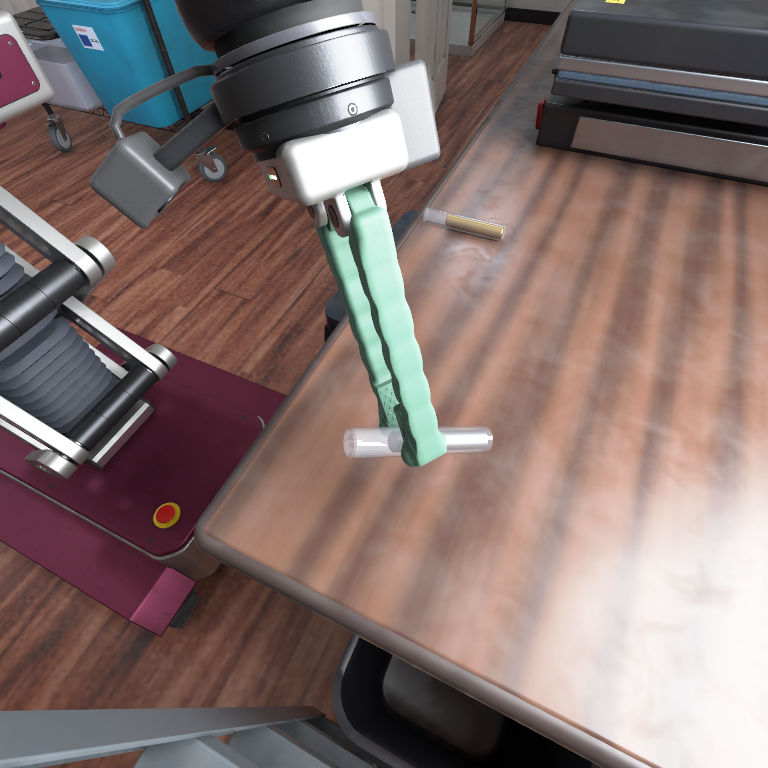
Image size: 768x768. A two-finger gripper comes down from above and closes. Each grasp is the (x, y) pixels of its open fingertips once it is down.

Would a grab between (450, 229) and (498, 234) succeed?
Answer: No

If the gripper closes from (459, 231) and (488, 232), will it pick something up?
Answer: No

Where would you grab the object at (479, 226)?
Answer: [[464, 244], [483, 219]]

